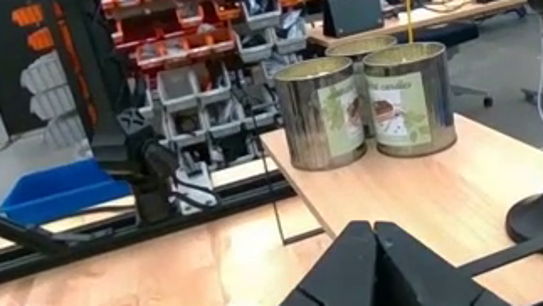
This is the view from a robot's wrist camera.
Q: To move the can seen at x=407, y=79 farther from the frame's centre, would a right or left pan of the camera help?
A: Left
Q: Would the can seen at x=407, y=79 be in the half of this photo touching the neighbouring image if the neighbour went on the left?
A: No
